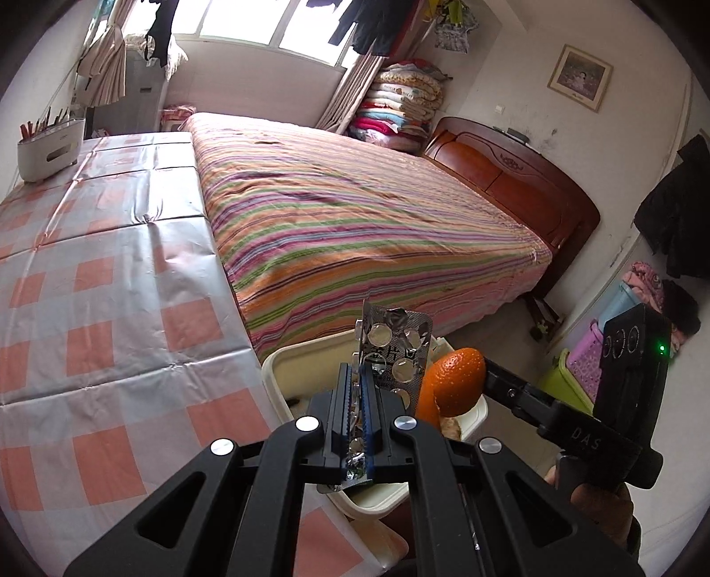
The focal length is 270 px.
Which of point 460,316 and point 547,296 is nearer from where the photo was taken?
point 460,316

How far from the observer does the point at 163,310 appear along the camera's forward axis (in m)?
0.224

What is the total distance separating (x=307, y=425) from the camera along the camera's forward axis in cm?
7.6

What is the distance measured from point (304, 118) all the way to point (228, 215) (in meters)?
2.669

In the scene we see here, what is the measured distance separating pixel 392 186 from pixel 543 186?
155.9 centimetres

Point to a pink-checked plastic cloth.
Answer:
[111,289]

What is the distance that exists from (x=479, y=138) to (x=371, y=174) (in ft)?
5.670

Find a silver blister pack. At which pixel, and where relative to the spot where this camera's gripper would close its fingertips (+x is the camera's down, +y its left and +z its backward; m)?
(396, 341), offset (-0.015, -0.021, 0.000)

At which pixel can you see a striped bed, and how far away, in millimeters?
[355, 199], 595 millimeters

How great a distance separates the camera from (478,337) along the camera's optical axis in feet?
4.183

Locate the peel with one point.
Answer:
[457, 381]

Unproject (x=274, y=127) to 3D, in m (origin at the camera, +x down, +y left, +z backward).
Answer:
(-0.816, 0.377, -1.048)

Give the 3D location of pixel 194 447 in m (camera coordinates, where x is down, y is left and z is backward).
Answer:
(0.106, 0.117, -0.153)

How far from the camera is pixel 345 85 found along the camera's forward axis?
2.182 metres

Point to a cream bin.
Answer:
(284, 368)

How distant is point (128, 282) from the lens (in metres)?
0.223

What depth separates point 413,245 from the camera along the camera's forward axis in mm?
544

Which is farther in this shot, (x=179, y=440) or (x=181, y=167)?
(x=181, y=167)

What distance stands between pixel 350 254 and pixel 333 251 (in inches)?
1.22

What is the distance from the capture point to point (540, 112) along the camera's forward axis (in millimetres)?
1429

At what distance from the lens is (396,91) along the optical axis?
2026mm
